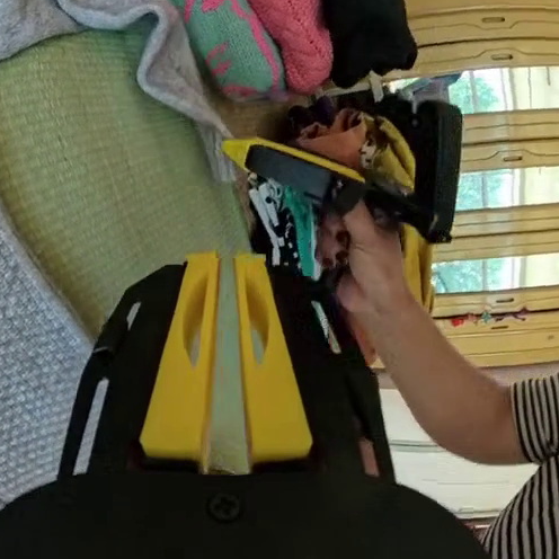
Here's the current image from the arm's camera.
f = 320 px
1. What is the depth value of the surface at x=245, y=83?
32.5 cm
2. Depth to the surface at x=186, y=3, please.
26.0 cm
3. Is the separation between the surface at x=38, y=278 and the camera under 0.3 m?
Yes
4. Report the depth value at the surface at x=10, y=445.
12.3 cm
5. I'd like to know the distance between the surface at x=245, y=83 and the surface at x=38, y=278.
30.7 cm
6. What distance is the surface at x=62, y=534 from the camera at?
3.6 cm
